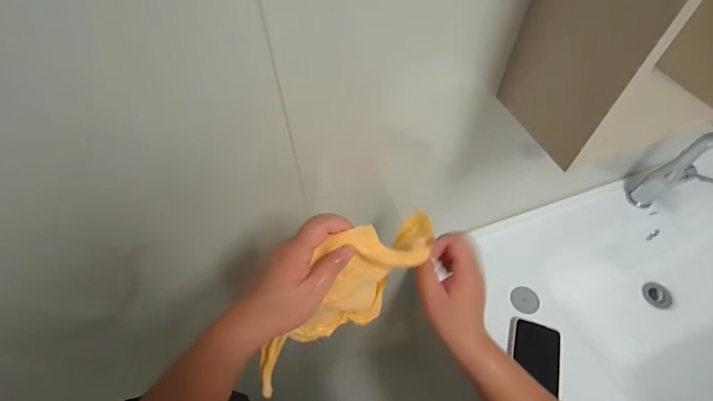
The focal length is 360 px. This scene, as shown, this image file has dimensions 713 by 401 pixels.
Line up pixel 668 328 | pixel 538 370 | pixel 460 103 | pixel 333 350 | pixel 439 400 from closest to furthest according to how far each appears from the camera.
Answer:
pixel 460 103
pixel 538 370
pixel 668 328
pixel 439 400
pixel 333 350

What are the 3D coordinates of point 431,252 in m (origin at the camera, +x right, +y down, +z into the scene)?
(0.080, 0.055, 0.382)

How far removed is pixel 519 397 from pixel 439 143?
1.046 ft

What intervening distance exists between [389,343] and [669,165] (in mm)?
872

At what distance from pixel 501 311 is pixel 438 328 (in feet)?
1.52

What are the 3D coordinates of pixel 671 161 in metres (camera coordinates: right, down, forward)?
(0.597, -0.073, 0.677)

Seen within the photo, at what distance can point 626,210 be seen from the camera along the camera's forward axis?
0.79 m

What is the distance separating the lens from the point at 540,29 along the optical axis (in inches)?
13.93

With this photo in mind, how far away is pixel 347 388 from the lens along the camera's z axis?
3.877 feet

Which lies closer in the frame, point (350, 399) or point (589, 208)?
point (589, 208)

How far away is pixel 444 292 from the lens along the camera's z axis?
0.36 m

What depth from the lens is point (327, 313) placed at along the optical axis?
1.311 ft

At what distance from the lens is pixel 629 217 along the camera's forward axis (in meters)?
0.79

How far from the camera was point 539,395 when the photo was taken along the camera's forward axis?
0.35 meters

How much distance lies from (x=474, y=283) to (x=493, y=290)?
43.8 centimetres

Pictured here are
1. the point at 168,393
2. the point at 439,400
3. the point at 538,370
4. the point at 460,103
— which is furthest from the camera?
the point at 439,400

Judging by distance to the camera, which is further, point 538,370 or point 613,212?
point 613,212

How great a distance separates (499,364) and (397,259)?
0.486ft

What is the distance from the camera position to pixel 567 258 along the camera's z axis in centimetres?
78.4

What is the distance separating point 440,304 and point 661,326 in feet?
2.33

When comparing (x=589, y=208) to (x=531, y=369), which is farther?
(x=589, y=208)

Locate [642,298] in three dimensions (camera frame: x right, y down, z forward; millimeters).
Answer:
(636, 217, 794)

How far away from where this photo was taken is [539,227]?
2.572 feet
